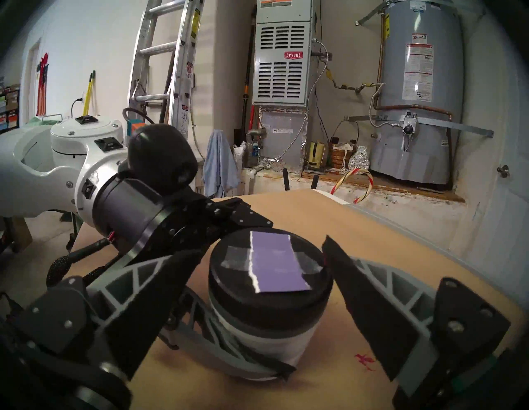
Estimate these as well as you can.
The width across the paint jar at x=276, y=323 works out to 6.7 centimetres.
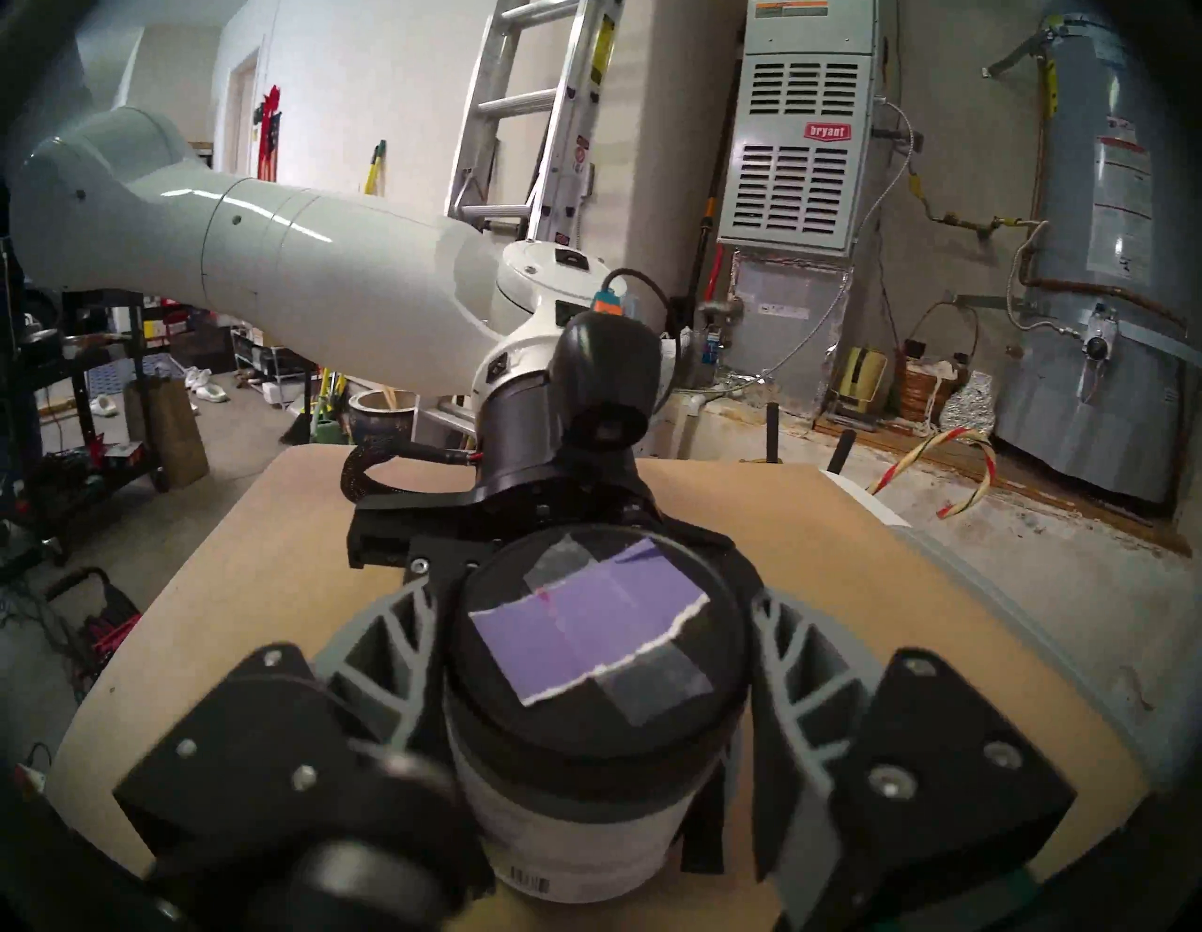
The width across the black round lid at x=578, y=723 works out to 6.1 centimetres.
